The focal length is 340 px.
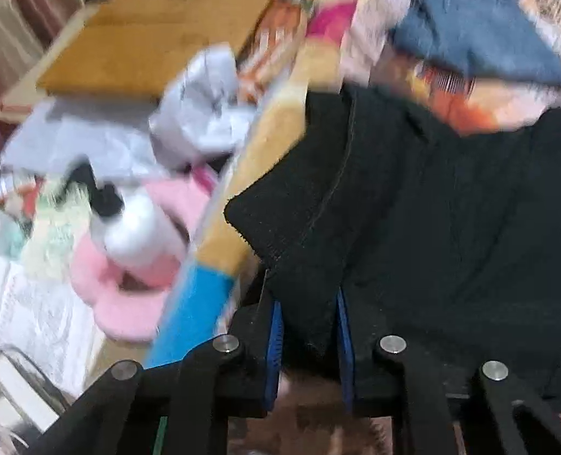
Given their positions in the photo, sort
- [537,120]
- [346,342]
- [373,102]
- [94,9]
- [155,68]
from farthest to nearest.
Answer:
[94,9]
[155,68]
[537,120]
[373,102]
[346,342]

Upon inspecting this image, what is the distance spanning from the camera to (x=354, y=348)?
7.8cm

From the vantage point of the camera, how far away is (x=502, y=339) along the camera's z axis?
0.132 meters

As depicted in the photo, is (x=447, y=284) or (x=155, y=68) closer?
(x=447, y=284)

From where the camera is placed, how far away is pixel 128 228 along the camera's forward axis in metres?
0.262

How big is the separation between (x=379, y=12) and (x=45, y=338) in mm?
568

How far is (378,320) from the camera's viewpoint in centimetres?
8.8

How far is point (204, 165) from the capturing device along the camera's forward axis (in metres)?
0.356

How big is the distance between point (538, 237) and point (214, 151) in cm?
30.9

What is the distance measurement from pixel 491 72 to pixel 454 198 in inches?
10.01

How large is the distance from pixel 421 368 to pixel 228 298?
4.76 inches

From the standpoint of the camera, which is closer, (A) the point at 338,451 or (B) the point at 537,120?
(A) the point at 338,451

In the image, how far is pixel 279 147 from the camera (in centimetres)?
21.5

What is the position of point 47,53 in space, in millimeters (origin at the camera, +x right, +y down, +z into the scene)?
(-664, -456, 668)

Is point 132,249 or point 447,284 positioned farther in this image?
point 132,249

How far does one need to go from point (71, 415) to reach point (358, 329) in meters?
0.075

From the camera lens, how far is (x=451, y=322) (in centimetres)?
14.2

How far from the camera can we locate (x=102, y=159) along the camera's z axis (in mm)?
420

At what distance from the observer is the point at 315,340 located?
102 millimetres

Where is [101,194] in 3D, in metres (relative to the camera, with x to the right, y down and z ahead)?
(-0.145, -0.023, 0.243)

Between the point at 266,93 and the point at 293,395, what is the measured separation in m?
0.369

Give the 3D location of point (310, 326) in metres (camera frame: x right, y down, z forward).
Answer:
(0.009, 0.031, 0.101)

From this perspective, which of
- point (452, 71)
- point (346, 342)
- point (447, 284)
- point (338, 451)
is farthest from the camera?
point (452, 71)
